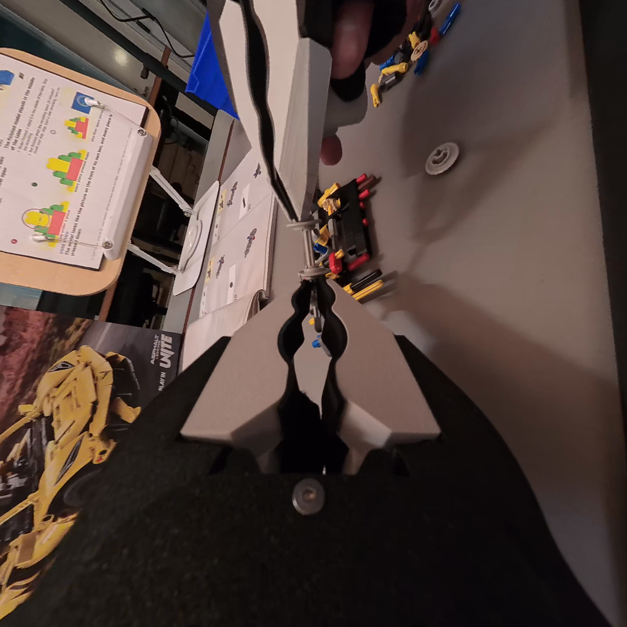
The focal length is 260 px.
Taking depth into account, what's the distance between the loose grey disc at column 442, row 159 and the thin grey axle at column 307, row 249?
~10 centimetres
Could you estimate how much farther the loose grey disc at column 442, row 159 is from the camera than the point at column 609, row 109?
~6 centimetres
How much deeper does the point at column 452, row 39 sit in the image than the point at column 557, row 309?
~7 centimetres
Estimate, in the real 3D scene, the distance from the point at column 452, row 39 to the point at column 609, row 109.
~13 centimetres
How much more depth does the thin grey axle at column 307, row 249 have than the point at column 300, row 109?
~4 centimetres
The point at column 557, row 309 is how far from the point at column 329, row 121?
~13 centimetres
